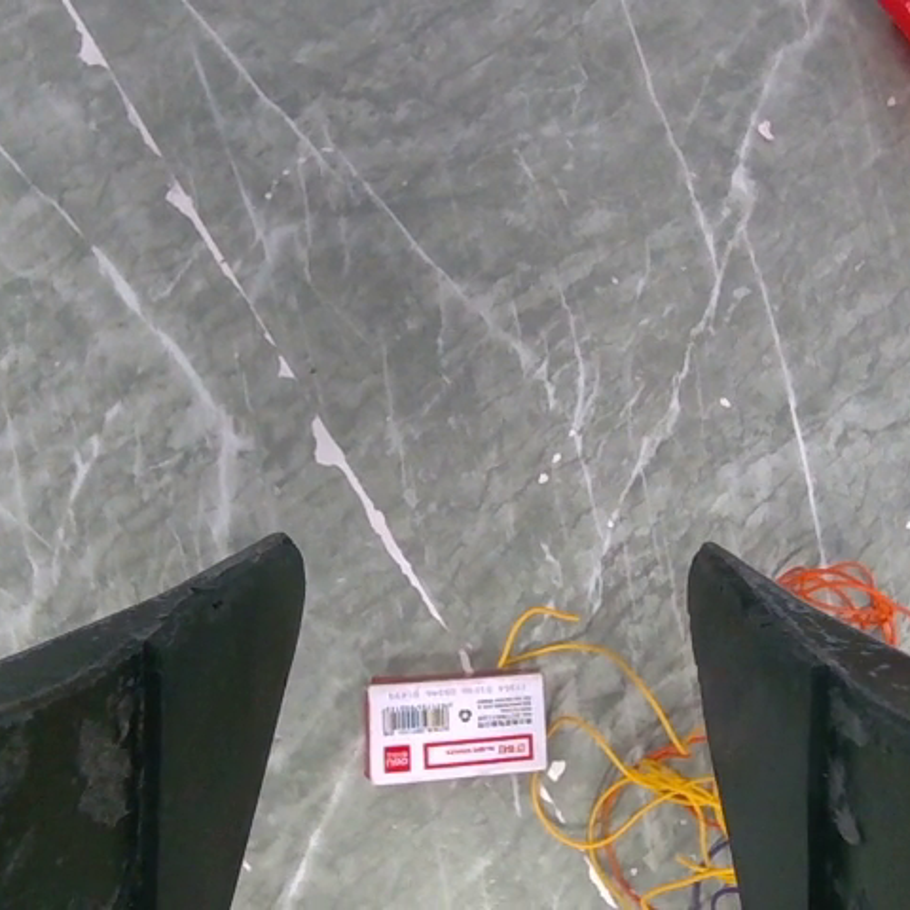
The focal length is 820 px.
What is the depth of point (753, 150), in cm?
40.0
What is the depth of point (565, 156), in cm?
37.9
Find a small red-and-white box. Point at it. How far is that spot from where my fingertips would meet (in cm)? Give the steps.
Where the fingertips would meet: pixel (493, 556), depth ≈ 14.9 cm
Small red-and-white box: pixel (454, 725), depth ≈ 31.7 cm
Ahead = object depth - fingertip depth = 31.7 - 14.9 = 16.8 cm
Right of the fingertips ≈ -2.2 cm
Down from the fingertips ≈ 8.5 cm
Total distance = √(ahead² + right² + down²) = √(16.8² + (-2.2)² + 8.5²) = 19.0 cm
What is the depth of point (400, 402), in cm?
34.7
